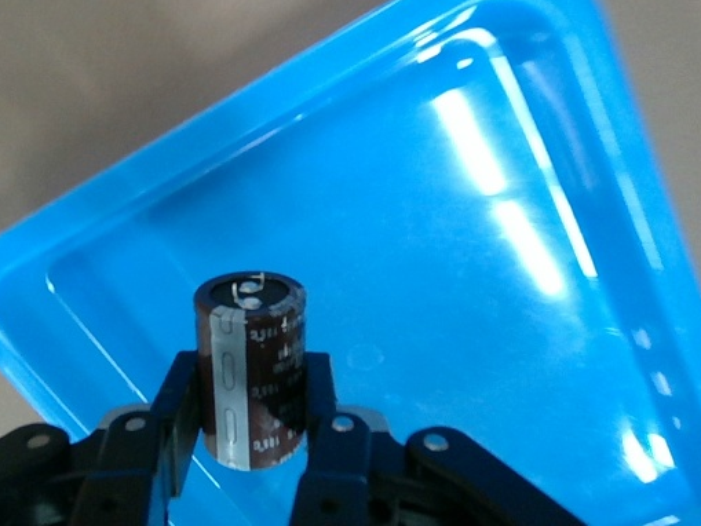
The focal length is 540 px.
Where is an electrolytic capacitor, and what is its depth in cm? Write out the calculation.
Pixel: (249, 368)
Edge pixels: (249, 271), (252, 470)
Size in pixels = sqrt((252 - 249)^2 + (470 - 271)^2) = 199 px
True size ≈ 5.2 cm
Distance = focal length * true size / size in pixels = 540 * 5.2 / 199 = 14.1 cm
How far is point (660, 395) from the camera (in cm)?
23.9
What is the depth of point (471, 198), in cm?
21.6
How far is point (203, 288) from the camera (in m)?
0.15
